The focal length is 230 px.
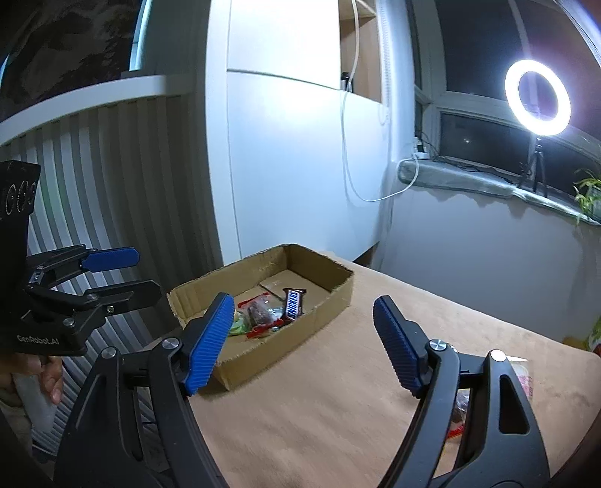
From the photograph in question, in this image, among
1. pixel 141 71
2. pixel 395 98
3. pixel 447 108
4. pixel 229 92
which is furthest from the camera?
pixel 447 108

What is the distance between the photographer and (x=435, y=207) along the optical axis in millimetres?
698

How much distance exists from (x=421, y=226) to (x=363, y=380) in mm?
663

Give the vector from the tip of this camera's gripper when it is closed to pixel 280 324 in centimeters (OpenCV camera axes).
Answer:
(-3.1, 8.9, 18.5)

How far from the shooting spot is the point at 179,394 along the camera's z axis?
0.05 m

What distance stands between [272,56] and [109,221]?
0.42 metres

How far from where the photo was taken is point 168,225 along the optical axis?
0.41 metres

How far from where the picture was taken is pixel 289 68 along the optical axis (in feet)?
1.17

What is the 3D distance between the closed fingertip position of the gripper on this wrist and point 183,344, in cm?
7.3

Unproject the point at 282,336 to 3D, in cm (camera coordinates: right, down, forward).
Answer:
(-2.3, 11.7, 25.7)

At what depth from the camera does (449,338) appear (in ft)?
0.93

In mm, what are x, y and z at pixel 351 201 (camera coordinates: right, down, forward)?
(146, -106, 654)

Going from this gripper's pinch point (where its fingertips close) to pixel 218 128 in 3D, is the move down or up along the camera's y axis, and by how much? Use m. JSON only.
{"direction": "up", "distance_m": 0.197}

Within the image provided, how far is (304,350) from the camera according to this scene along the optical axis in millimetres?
293

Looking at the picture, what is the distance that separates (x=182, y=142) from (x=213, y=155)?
12.8 cm

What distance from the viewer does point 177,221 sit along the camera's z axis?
1.375 ft

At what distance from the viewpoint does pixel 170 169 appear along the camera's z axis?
37.6 cm

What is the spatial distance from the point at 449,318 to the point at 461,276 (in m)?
0.48

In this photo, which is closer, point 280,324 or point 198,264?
point 280,324

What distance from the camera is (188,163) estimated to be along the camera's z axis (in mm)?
382

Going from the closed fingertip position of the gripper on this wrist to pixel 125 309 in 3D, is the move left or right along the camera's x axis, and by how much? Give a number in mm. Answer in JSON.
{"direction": "left", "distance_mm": 105}

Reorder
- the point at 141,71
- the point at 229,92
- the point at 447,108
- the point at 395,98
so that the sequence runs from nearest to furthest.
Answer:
the point at 229,92 → the point at 141,71 → the point at 395,98 → the point at 447,108

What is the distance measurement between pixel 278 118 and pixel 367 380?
43.8 cm

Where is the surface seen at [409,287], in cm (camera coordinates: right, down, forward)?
(21.3, 9.8, 41.3)

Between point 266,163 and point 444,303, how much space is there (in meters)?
0.42

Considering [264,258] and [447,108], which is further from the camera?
[447,108]

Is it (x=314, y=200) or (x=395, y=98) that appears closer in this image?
(x=314, y=200)
